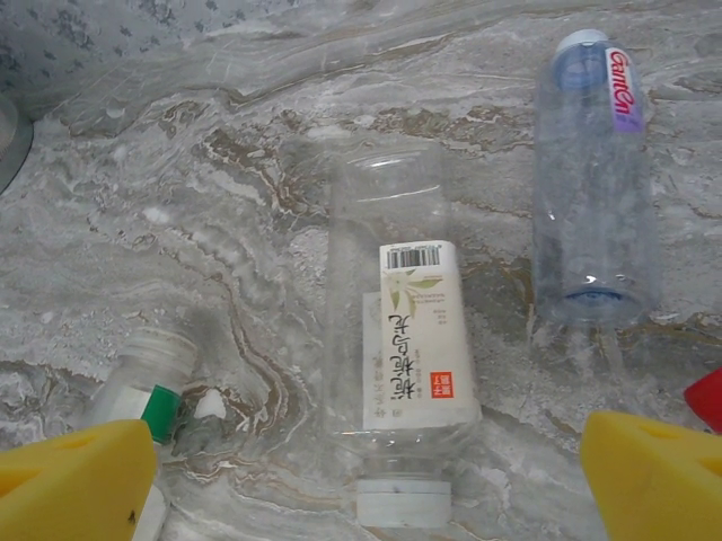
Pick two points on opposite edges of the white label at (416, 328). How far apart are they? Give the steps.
Real size ~ 8.5 cm
Opposite edges: (411, 242), (422, 426)
Size in pixels = sqrt((422 - 411)**2 + (426 - 242)**2) = 184 px
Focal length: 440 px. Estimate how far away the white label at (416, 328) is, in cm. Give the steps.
Depth = focal length * real size / size in pixels = 440 * 8.5 / 184 = 20.3 cm
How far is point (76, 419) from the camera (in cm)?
28.7
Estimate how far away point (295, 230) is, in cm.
31.1
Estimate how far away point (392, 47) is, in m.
0.38
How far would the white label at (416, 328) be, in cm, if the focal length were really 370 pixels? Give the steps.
Depth = focal length * real size / size in pixels = 370 * 8.5 / 184 = 17.1 cm
